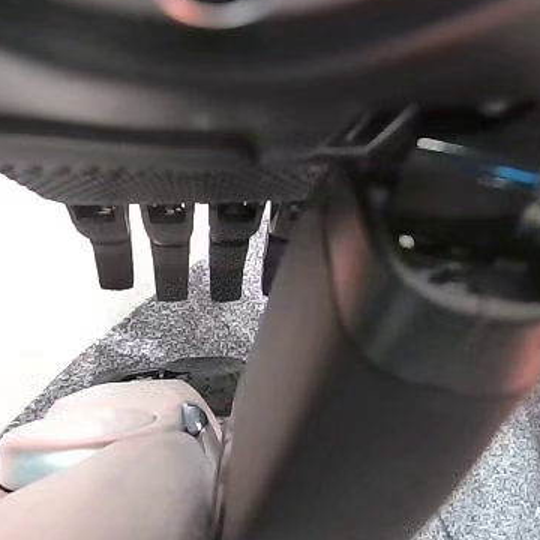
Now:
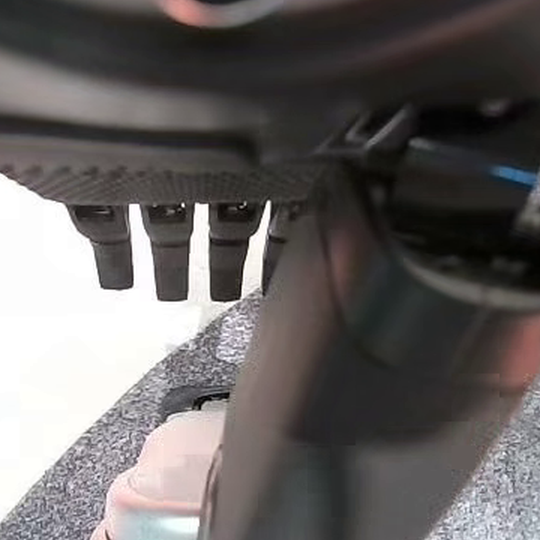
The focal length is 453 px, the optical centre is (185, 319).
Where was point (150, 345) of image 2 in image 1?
[78, 330]
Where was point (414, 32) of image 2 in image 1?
on the gripper
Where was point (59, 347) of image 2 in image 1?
out of view
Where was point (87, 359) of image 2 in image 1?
[14, 345]
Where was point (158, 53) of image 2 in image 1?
on the gripper
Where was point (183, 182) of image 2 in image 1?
on the gripper
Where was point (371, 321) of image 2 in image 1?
on the gripper
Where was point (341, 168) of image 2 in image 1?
on the gripper
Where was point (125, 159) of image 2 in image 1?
on the gripper
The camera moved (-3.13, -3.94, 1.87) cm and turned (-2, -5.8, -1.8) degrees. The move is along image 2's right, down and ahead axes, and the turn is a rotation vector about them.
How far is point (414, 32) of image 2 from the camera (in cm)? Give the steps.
Same point in image 1: it moves with the camera, so can't triangulate
Depth ≈ 4.6 cm
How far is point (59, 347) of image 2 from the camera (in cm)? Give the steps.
Same point in image 1: out of view, so can't triangulate
Depth ≈ 52.7 cm
